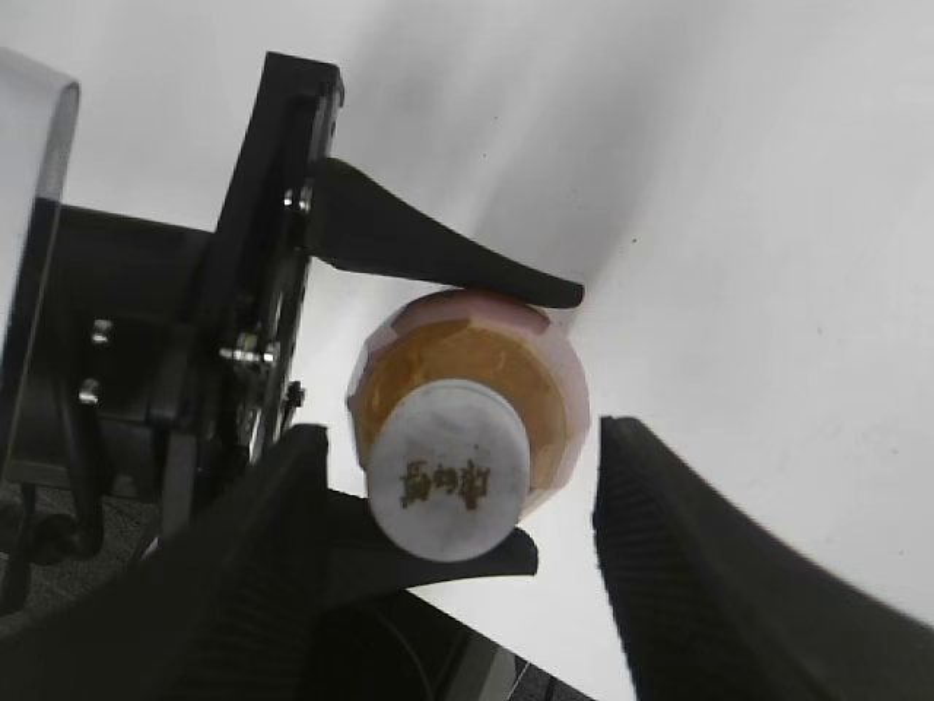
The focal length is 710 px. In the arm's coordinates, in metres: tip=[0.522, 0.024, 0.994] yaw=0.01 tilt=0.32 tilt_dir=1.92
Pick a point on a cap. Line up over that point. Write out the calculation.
Cap: pixel (445, 470)
Going straight down, the gripper lands at: (466, 463)
Offset right in the picture ≈ -0.004 m
Offset up in the picture ≈ -0.002 m
Picture right, in the arm's axes = (cos(yaw), sin(yaw)) = (cos(0.01), sin(0.01)) = (1.000, 0.010)
Picture up, in the arm's axes = (-sin(yaw), cos(yaw)) = (-0.010, 1.000)
Move = offset right · picture right + offset up · picture up = -0.004 · (1.000, 0.010) + (-0.002) · (-0.010, 1.000) = (-0.004, -0.002) m
Goal = tip + move = (0.522, 0.024) + (-0.004, -0.002) = (0.518, 0.022) m
Length of the move = √((-0.004)² + (-0.002)²) = 0.004 m
Already lined up (within 0.02 m)? 0.004 < 0.02, so yes
